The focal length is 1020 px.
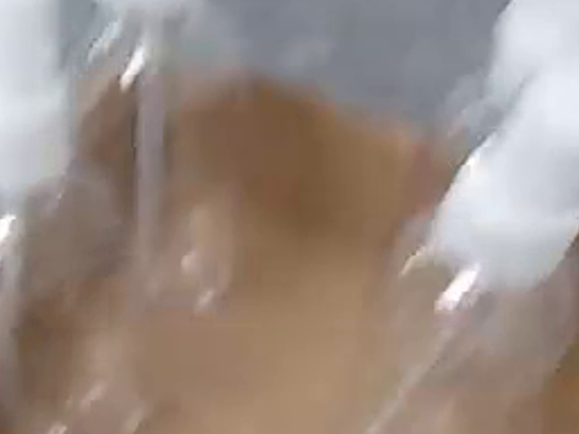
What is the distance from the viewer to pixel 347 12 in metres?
0.447

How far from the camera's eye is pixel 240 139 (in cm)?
34.6

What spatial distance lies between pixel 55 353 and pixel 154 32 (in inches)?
4.48

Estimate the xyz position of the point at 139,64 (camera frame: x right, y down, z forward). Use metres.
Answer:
(-0.038, -0.039, 0.261)

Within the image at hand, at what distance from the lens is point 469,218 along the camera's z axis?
0.724 feet

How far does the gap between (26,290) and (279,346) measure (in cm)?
12.3

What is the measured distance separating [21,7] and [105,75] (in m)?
0.082

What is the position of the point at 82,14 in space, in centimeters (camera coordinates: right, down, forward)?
(-8.6, -8.4, 42.3)

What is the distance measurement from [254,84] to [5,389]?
0.413ft

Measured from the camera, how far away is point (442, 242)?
237 mm

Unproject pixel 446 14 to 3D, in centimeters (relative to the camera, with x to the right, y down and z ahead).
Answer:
(6.7, -8.6, 45.2)

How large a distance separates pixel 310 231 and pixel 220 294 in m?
0.041

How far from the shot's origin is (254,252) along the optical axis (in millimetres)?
357

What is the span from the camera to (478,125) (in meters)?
0.271

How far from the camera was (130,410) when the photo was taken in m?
0.316

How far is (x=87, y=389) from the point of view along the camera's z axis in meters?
0.315

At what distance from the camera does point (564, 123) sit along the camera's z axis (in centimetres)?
20.2

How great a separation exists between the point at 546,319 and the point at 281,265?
126 millimetres
